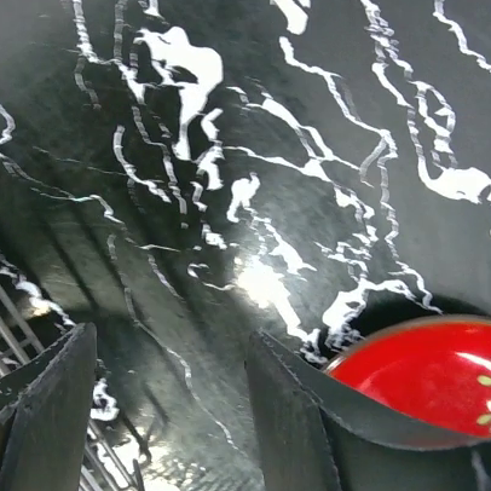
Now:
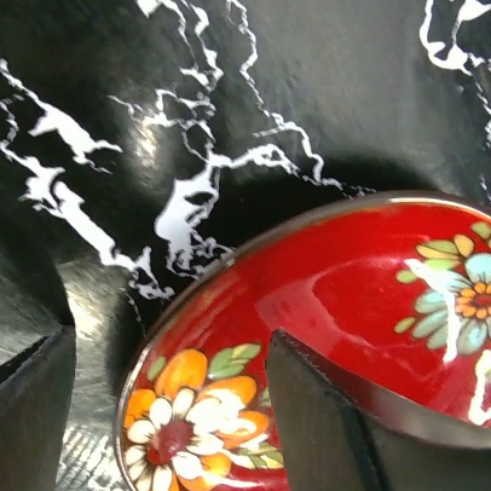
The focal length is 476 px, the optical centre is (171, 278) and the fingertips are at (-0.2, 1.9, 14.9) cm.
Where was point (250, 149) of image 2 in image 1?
[386, 281]
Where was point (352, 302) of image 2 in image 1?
[443, 391]
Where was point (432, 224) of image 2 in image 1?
out of view
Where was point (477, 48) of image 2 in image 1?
out of view
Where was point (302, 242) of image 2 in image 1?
[416, 337]
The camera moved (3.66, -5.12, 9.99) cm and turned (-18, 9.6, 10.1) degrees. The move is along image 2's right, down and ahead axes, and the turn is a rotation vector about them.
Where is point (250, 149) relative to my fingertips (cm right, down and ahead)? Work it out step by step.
In image 1: (386, 281)
Lens distortion: small
Corrected for the turn = (386, 281) rotated by (18, -9.6, -10.1) degrees = (289, 100)
Disparity in y = 100 - 149 = -49 px
Pixels from centre = 100 - 278 = -178 px
Depth = (focal length * move down - pixels from centre * move ahead) / disparity = (476 * (-5.12) - (-178) * 9.99) / (-49) = (-2437.12 - (-1778.22)) / (-49) = -658.9 / (-49) = 13.4 cm
Right of the camera = (x - centre x) * depth / focal length = (250 - 171) * 13.4 / 476 = 2.2 cm
Down from the camera = (y - centre y) * depth / focal length = (149 - 278) * 13.4 / 476 = -3.6 cm
From the fingertips = (right, down, depth) - fingertips = (2.2, -3.6, 13.4) - (-0.2, 1.9, 14.9) = (2.4, -5.5, -1.5) cm
If I closed now, would that point be between the fingertips? no
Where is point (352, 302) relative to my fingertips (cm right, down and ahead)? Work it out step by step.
In image 1: (443, 391)
Lens distortion: small
Corrected for the turn = (443, 391) rotated by (18, -9.6, -10.1) degrees = (345, 199)
Disparity in y = 199 - 302 = -103 px
Pixels from centre = 199 - 278 = -79 px
Depth = (focal length * move down - pixels from centre * move ahead) / disparity = (476 * (-5.12) - (-79) * 9.99) / (-103) = (-2437.12 - (-789.21)) / (-103) = -1647.91 / (-103) = 16.0 cm
Right of the camera = (x - centre x) * depth / focal length = (352 - 171) * 16.0 / 476 = 6.1 cm
Down from the camera = (y - centre y) * depth / focal length = (302 - 278) * 16.0 / 476 = 0.8 cm
From the fingertips = (right, down, depth) - fingertips = (6.1, 0.8, 16.0) - (-0.2, 1.9, 14.9) = (6.3, -1.1, 1.1) cm
If I closed now, would that point be between the fingertips? no
